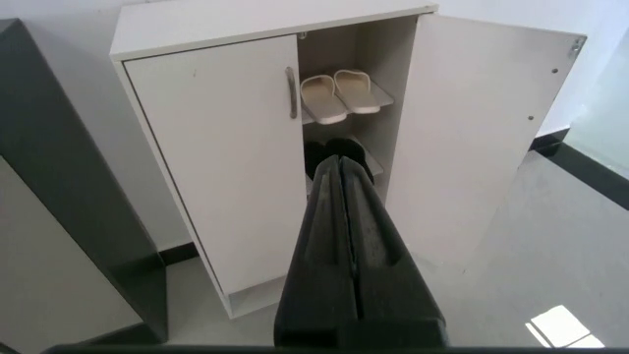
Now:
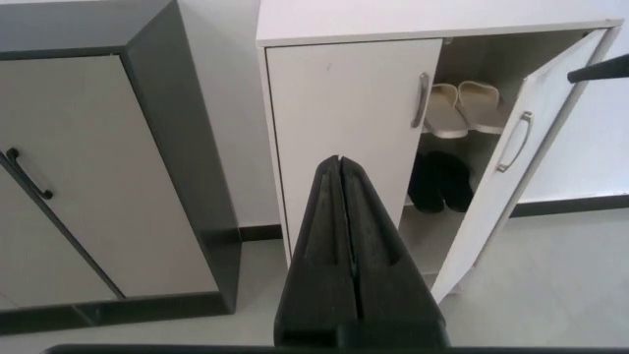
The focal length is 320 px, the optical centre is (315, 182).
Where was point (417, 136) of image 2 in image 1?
[299, 126]
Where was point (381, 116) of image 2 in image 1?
[260, 113]
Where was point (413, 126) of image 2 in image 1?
[292, 117]
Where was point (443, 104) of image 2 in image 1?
[324, 94]
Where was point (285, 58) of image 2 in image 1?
[146, 70]
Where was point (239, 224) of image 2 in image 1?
[158, 248]
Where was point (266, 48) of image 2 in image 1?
[124, 62]
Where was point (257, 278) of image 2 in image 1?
[188, 299]
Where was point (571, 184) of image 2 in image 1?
hidden
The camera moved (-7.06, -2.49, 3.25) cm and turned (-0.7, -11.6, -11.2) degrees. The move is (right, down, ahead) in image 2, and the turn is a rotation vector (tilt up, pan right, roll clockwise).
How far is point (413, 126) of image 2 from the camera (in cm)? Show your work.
Match in image 1: (292, 117)
Lens distortion: small
Corrected for the turn = (292, 117) rotated by (0.7, 11.6, 11.2) degrees = (370, 115)
Shift in x = 370 - 413 = -43 px
Pixels from centre = 370 - 315 = 55 px
Depth = (focal length × move right - pixels from centre × move ahead) / shift = (320 × (-7.06) - 55 × 3.25) / (-43) = (-2259.2 - 178.75) / (-43) = -2437.95 / (-43) = 56.7 cm
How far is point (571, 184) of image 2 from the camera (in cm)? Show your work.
Match in image 1: hidden, so can't triangulate
Depth ≈ 118.9 cm
